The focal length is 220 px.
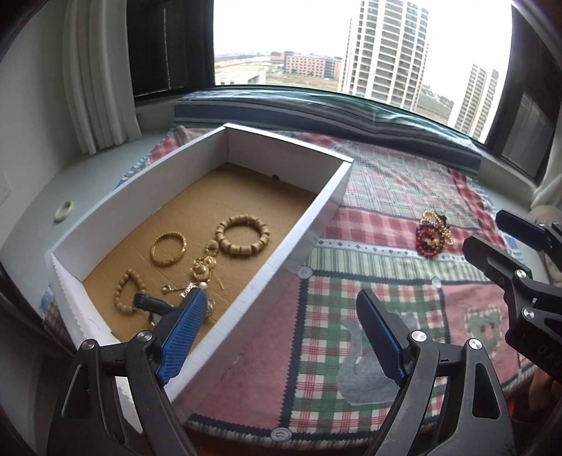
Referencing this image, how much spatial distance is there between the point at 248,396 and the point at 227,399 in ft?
0.081

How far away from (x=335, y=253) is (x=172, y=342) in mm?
303

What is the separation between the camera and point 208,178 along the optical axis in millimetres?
464

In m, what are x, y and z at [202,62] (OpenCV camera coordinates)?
(-0.290, -0.620, 0.608)

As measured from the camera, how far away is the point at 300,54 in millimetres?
609

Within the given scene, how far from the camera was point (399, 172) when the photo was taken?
53.6 cm

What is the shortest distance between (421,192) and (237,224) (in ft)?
1.537

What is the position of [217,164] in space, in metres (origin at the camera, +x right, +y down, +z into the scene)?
(-0.151, -0.151, 0.494)

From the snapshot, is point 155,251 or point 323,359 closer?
point 323,359

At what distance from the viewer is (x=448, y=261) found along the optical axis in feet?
1.112

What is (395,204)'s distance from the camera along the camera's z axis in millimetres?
445

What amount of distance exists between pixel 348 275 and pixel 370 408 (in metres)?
0.198

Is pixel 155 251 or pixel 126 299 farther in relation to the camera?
pixel 155 251

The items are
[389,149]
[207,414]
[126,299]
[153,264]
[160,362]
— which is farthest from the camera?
[389,149]

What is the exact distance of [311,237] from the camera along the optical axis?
0.295 m

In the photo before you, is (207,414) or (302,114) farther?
(302,114)

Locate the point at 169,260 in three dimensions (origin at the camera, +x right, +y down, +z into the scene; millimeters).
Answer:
(-172, 49, 307)

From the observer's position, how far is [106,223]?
0.286 metres

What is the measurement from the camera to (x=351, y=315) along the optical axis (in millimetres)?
273

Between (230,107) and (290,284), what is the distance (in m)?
0.603

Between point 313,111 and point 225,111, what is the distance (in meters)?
0.286

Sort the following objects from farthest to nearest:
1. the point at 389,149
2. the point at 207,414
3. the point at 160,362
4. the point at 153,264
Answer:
1. the point at 389,149
2. the point at 153,264
3. the point at 207,414
4. the point at 160,362

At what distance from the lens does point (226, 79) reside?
69.8cm
